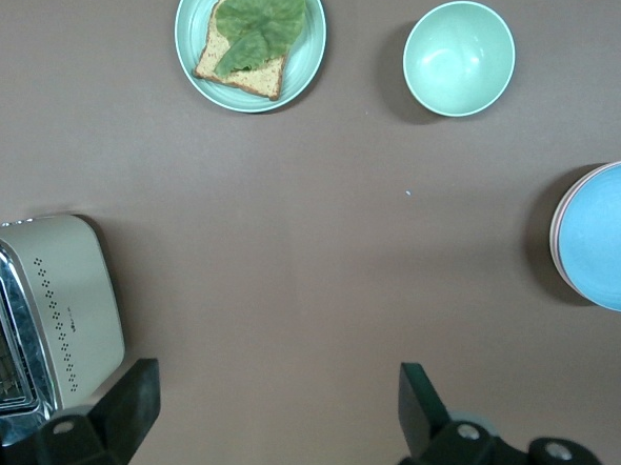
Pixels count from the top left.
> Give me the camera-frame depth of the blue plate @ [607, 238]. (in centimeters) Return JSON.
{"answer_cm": 55.8}
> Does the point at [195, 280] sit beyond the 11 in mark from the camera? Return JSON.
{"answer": true}
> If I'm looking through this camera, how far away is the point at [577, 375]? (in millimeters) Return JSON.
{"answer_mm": 610}
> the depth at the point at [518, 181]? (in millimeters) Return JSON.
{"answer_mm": 569}
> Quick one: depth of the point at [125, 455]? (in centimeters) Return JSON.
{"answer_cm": 12.5}
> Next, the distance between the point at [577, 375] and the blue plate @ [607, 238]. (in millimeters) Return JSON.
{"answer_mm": 212}
